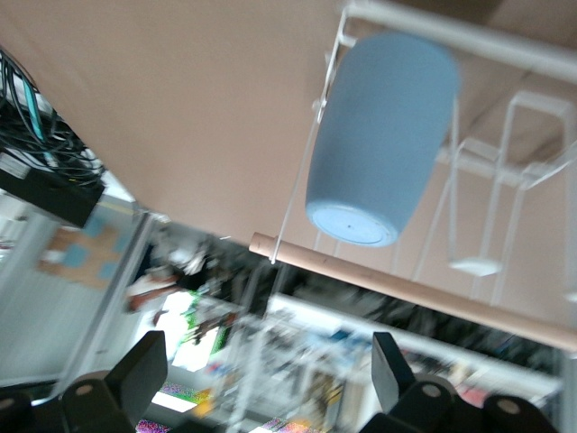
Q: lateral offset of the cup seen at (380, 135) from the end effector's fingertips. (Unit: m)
That's 0.054 meters right.
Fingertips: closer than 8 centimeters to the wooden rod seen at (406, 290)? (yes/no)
no
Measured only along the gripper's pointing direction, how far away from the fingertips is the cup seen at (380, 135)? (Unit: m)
About 0.017 meters along the axis.
